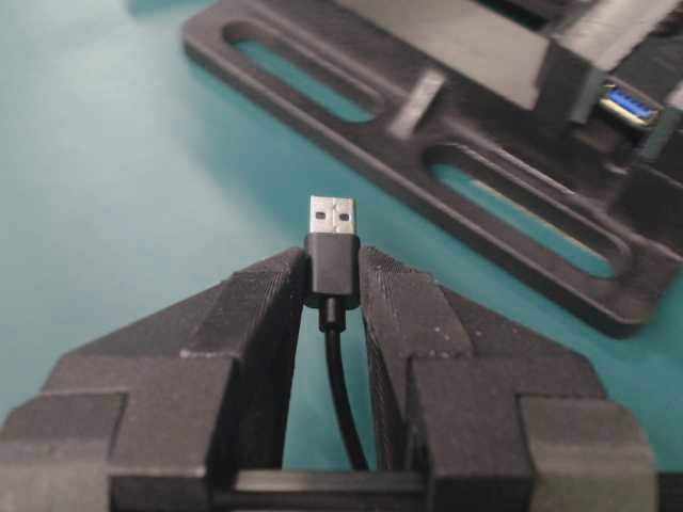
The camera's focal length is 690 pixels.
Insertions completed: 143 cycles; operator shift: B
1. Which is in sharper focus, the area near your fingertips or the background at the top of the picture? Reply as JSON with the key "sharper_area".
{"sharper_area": "near the fingertips"}
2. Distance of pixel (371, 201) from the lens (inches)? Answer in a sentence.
I'd say 9.0 inches.
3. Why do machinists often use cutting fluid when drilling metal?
It cools and lubricates the cutting edge, which helps the tool last longer.
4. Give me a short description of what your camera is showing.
My two dark gripper fingers are holding a black cable by its USB plug, with the metal end pointing away from me. Beyond it, on a teal surface, is a dark slotted base plate supporting a fixture that has a port with a blue insert.
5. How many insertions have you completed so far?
143 cycles
